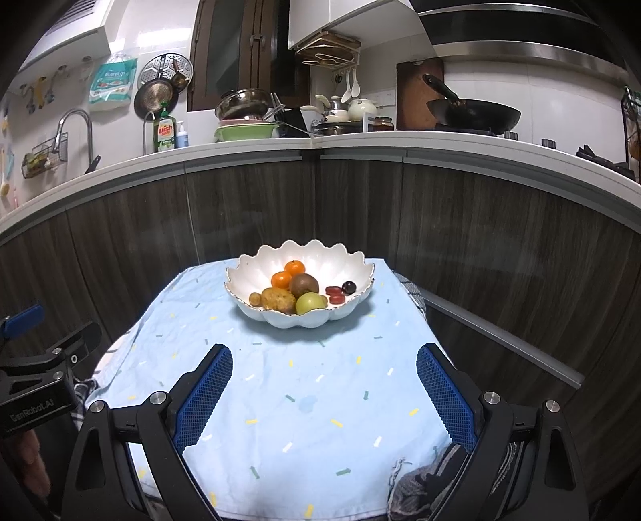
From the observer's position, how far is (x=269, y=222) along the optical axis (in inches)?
31.48

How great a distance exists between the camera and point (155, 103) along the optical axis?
0.71 m

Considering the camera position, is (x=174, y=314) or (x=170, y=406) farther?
(x=174, y=314)

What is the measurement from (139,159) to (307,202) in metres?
0.58

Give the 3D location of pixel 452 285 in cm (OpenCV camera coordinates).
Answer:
(29.8, 2.2, 51.7)

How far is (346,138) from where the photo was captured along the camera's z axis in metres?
0.62

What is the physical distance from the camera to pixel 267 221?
796 millimetres

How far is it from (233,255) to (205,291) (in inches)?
11.10

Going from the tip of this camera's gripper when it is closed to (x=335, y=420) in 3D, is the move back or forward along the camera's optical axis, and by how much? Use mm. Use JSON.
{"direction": "forward", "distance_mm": 118}

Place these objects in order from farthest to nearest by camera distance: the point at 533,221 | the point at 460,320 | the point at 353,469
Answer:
the point at 460,320
the point at 533,221
the point at 353,469

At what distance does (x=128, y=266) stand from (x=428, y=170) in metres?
0.84

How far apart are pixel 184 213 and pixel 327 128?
943mm

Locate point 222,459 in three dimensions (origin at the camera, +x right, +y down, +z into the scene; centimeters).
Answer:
(-10.6, 19.3, 19.2)

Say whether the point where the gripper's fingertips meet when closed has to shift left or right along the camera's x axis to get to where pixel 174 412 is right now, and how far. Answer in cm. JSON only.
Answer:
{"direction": "left", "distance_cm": 5.0}

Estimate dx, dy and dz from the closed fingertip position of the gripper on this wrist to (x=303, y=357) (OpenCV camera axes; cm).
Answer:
(-3.0, 8.2, 21.6)

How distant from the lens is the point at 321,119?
1.18 meters

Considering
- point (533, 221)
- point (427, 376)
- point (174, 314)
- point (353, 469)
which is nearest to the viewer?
point (427, 376)

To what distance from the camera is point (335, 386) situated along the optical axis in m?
0.29

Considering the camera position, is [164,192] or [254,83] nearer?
[164,192]

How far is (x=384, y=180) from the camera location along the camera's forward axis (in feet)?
1.94

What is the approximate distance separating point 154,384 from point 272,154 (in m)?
0.70

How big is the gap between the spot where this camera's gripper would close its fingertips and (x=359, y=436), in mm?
172

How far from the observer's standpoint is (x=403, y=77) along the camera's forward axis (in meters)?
0.87

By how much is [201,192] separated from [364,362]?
62.6 centimetres

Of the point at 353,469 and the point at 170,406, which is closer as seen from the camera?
the point at 170,406

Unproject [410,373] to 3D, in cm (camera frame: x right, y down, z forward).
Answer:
(11.9, 13.3, 30.3)

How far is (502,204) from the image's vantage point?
1.202ft
